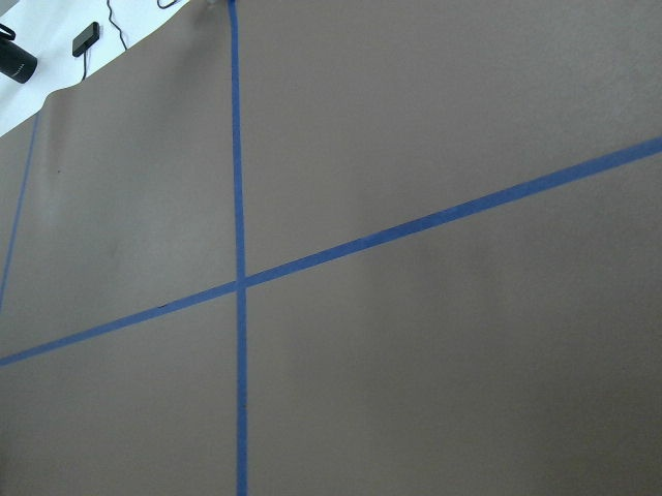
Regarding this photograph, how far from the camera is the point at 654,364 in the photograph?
9.99 inches

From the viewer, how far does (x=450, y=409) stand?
0.299 metres

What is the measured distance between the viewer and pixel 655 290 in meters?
0.264

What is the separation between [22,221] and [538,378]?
67.7cm

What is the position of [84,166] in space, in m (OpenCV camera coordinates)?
(-0.321, -0.104, 0.619)

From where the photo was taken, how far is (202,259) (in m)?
0.454

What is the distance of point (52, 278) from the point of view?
1.884ft

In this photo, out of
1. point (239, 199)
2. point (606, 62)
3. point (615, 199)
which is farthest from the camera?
point (239, 199)

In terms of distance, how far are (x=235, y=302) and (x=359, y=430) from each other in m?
0.158

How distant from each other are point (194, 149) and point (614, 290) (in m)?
0.413

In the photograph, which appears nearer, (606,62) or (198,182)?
(606,62)

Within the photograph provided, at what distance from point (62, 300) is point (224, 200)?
0.815ft

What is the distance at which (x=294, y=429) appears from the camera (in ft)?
1.145

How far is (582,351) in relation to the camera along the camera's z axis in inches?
10.73

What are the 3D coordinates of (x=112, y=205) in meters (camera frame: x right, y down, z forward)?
(-0.257, -0.048, 0.559)

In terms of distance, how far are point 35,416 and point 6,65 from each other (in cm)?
90.1

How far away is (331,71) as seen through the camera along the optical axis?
44.6cm

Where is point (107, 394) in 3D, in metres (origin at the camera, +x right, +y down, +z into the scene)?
(-0.217, 0.143, 0.462)

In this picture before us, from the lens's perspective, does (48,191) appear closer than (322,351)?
No

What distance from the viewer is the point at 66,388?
49.6cm

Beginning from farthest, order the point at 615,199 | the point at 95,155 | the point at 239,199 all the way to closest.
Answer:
the point at 95,155 → the point at 239,199 → the point at 615,199

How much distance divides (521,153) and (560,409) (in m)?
0.167

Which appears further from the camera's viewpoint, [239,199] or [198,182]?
[198,182]
